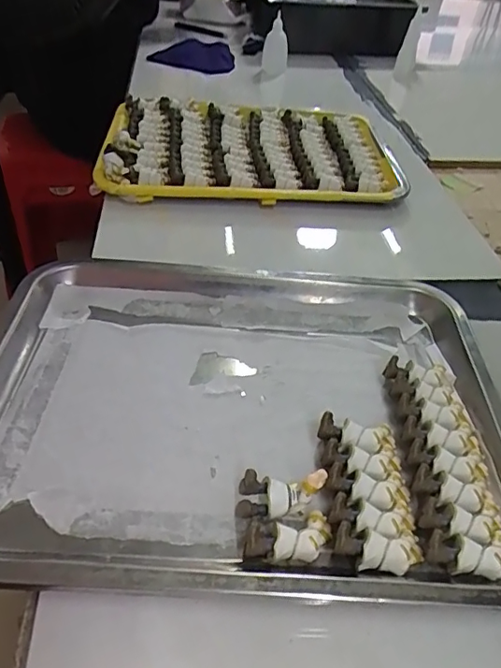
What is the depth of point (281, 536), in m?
0.269
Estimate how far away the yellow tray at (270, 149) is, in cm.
64.7
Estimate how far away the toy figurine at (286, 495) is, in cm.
29.2
